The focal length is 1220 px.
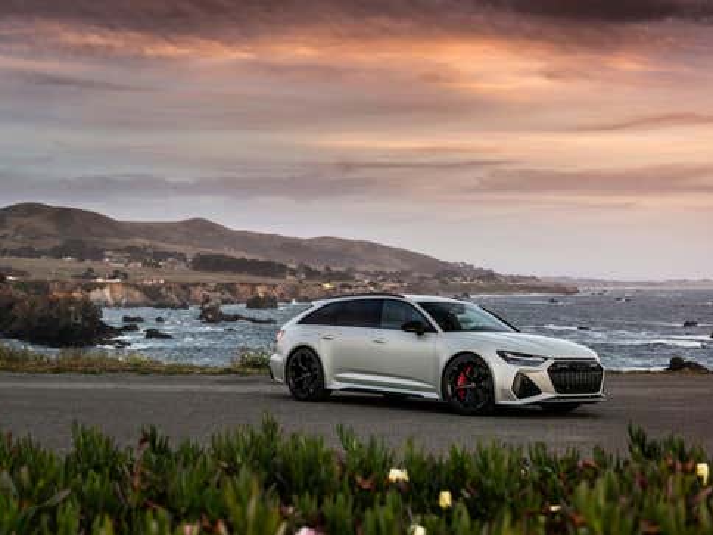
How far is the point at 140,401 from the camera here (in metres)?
18.7

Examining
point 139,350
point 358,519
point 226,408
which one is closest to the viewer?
point 358,519

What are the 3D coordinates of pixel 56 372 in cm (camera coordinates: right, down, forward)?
(-610, 213, 2497)

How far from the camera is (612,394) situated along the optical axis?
20.6 m

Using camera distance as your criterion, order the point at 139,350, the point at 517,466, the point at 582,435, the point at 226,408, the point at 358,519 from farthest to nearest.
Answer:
the point at 139,350 → the point at 226,408 → the point at 582,435 → the point at 517,466 → the point at 358,519

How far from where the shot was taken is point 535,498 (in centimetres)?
512

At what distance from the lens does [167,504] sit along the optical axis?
217 inches

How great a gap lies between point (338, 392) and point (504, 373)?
4.96m

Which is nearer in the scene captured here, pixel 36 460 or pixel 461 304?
pixel 36 460

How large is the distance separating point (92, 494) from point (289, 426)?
9330 mm

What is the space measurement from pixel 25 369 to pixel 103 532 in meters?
22.2

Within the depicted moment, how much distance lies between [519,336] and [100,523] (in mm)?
12005

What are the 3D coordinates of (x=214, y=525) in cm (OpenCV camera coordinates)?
(-56, 101, 479)

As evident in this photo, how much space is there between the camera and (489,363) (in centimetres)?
1627

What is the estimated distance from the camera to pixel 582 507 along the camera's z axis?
13.3 feet

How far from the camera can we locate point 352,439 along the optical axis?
21.2 feet

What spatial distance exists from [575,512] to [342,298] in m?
14.0

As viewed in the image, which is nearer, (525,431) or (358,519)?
(358,519)

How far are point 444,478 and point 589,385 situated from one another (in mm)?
11200

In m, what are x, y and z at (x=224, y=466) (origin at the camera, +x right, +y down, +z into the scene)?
(-0.68, 1.02, 6.26)

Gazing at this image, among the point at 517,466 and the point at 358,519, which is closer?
the point at 358,519

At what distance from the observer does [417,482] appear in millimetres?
5834

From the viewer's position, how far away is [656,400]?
19459 mm
